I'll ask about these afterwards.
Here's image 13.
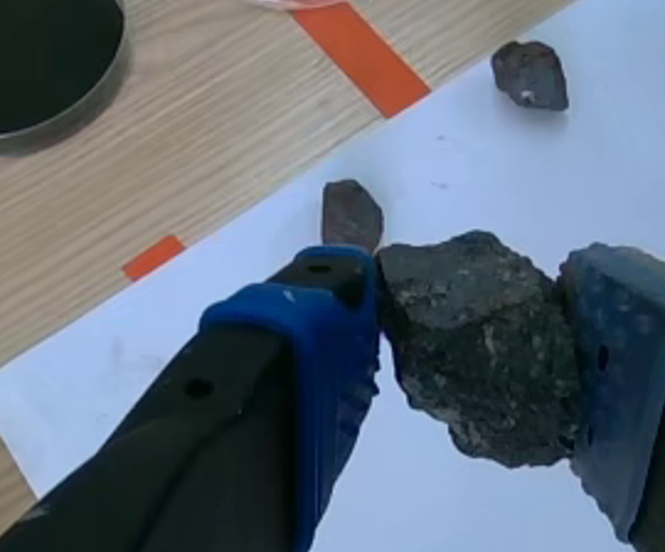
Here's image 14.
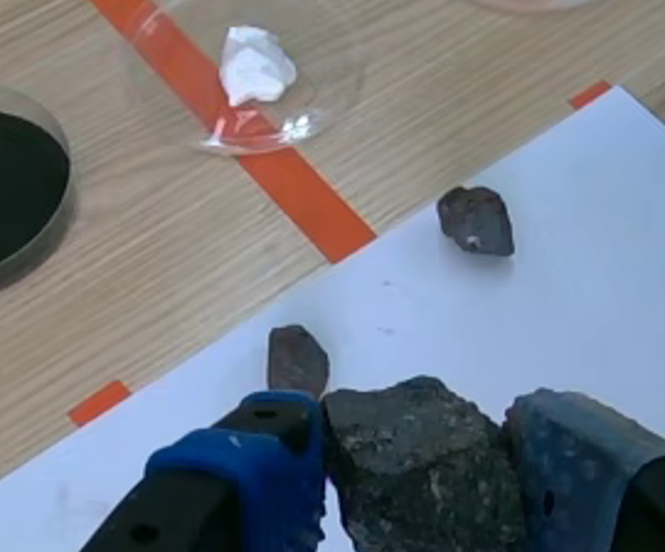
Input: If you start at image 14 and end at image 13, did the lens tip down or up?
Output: down
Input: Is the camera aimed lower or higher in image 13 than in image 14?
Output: lower
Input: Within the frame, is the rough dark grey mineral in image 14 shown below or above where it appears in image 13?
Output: below
